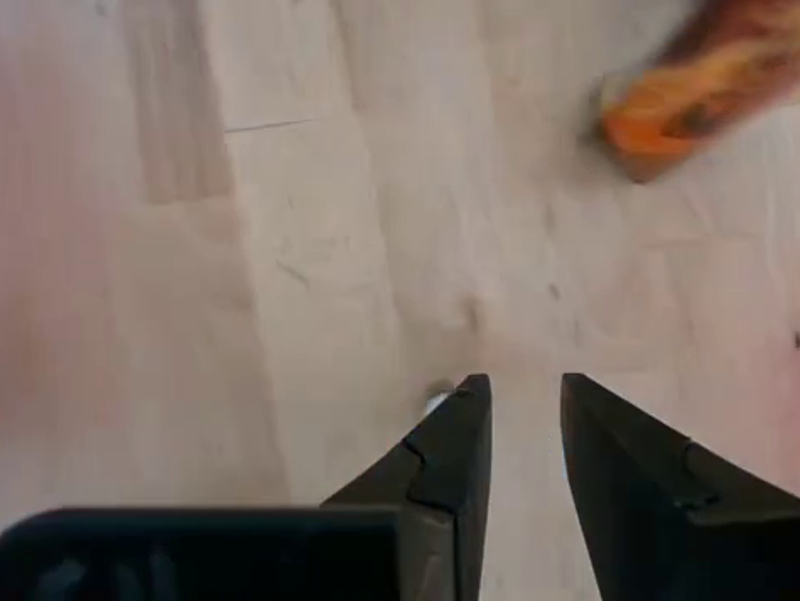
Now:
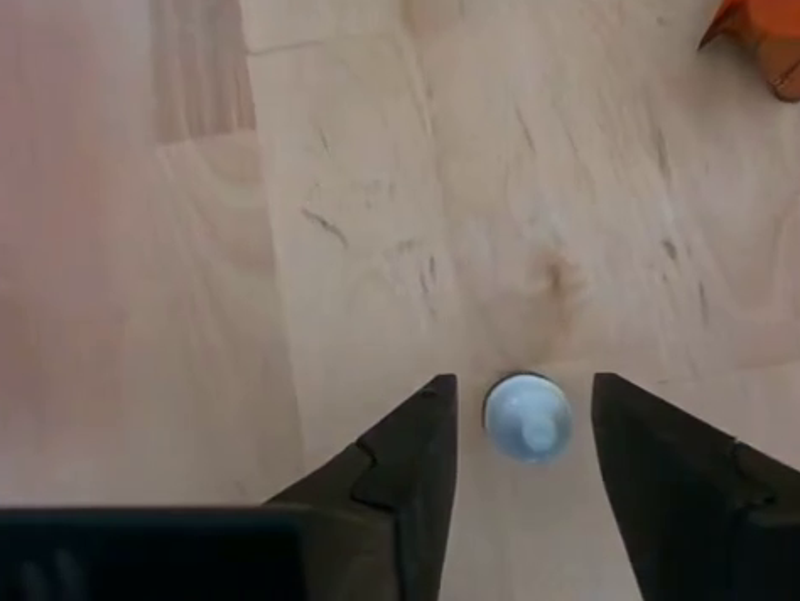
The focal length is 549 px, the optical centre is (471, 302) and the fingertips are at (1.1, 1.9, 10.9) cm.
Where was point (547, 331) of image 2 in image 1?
[466, 352]
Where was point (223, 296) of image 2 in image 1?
[210, 326]
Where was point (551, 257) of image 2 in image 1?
[469, 298]
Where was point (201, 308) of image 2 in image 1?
[191, 334]
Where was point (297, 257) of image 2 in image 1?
[271, 297]
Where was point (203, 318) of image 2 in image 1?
[193, 342]
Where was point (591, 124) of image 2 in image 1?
[499, 197]
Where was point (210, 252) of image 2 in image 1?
[198, 291]
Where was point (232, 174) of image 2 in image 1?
[213, 232]
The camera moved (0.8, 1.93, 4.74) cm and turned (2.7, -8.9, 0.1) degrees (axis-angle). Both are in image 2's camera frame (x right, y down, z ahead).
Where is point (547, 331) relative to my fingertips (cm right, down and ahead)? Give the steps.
In image 1: (466, 352)
Lens distortion: small
Without the rotation = (466, 352) rotated by (-2.7, 8.9, -0.1) degrees = (552, 379)
Disparity in y = 379 − 331 = 48 px
Pixels from centre = 379 − 302 = 77 px
Depth = (focal length × move down − pixels from centre × move ahead) ÷ disparity = (549 × 1.93 − 77 × 4.74) ÷ 48 = (1059.57 − 364.98) ÷ 48 = 694.59 ÷ 48 = 14.5 cm
Right of the camera = (x − centre x) × depth ÷ focal length = (547 − 471) × 14.5 ÷ 549 = 2.0 cm
Down from the camera = (y − centre y) × depth ÷ focal length = (331 − 302) × 14.5 ÷ 549 = 0.8 cm
Offset = (right, down, depth) − fingertips = (2.0, 0.8, 14.5) − (1.1, 1.9, 10.9) = (0.9, -1.1, 3.6) cm
Between the fingers? no
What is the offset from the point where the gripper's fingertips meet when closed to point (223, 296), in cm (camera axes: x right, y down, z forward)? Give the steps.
In image 1: (210, 326)
Lens distortion: small
Without the rotation = (210, 326) rotated by (-2.7, 8.9, -0.1) degrees = (308, 350)
Disparity in x = 308 − 223 = 85 px
Pixels from centre = 308 − 471 = -163 px
Depth = (focal length × move right − pixels from centre × move ahead) ÷ disparity = (549 × 0.8 − (-163) × 4.74) ÷ 85 = (439.2 − (-772.62)) ÷ 85 = 1211.82 ÷ 85 = 14.3 cm
Right of the camera = (x − centre x) × depth ÷ focal length = (223 − 471) × 14.3 ÷ 549 = -6.5 cm
Down from the camera = (y − centre y) × depth ÷ focal length = (296 − 302) × 14.3 ÷ 549 = -0.2 cm
Offset = (right, down, depth) − fingertips = (-6.5, -0.2, 14.3) − (1.1, 1.9, 10.9) = (-7.6, -2.1, 3.4) cm
Between the fingers? no
